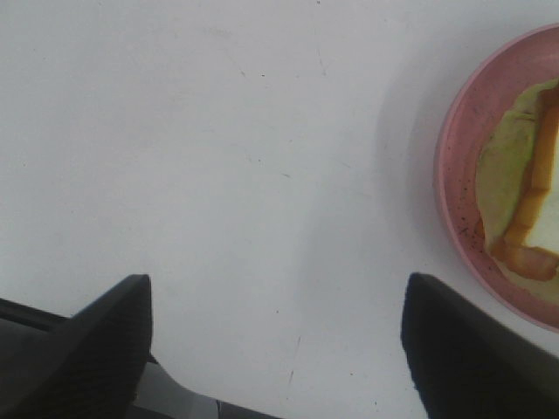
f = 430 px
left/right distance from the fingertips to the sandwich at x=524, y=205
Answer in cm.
15.5 centimeters to the right
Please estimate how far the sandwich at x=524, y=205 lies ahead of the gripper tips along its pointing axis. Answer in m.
0.147 meters
